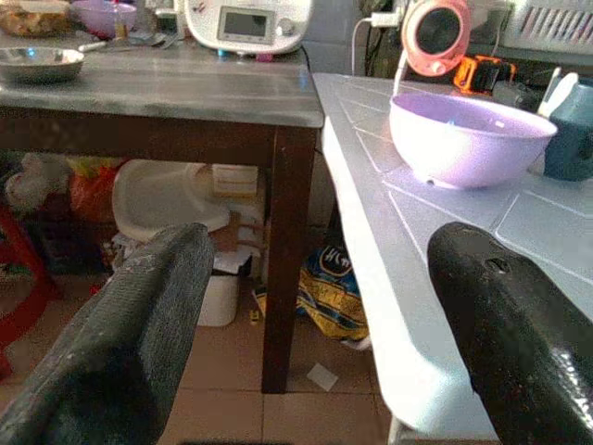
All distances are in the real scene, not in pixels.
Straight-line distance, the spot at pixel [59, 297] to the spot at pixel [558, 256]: 126 cm.
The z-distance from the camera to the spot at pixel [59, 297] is 112 cm.
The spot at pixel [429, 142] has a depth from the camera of 31 cm.
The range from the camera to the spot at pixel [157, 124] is 53 cm.
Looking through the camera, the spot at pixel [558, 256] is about 26 cm away.
